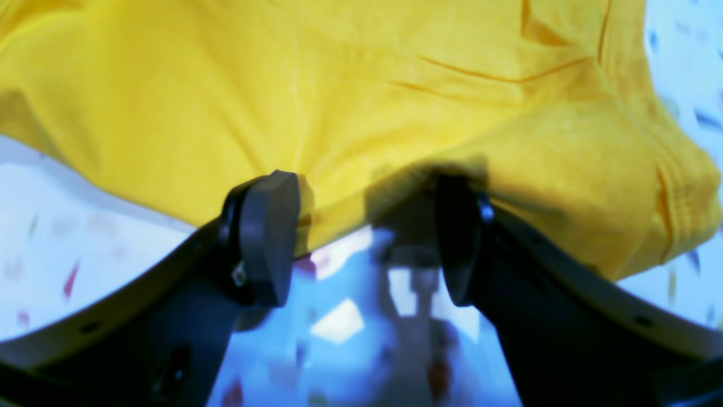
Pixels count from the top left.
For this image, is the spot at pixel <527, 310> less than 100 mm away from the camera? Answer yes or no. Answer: Yes
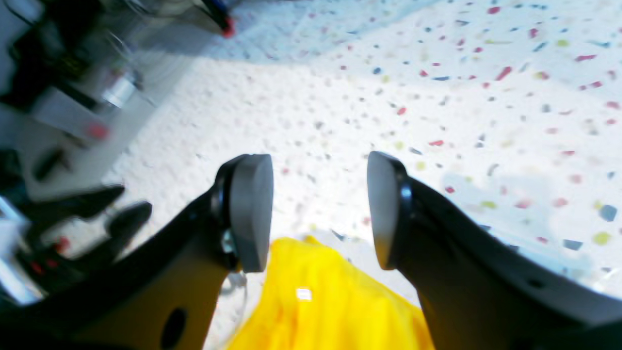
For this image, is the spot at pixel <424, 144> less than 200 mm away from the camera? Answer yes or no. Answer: No
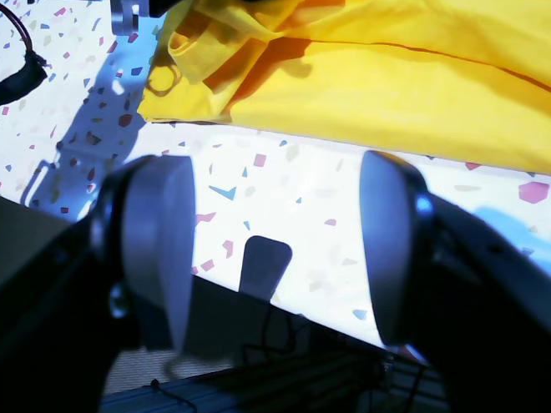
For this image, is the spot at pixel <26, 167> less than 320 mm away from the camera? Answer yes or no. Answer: No
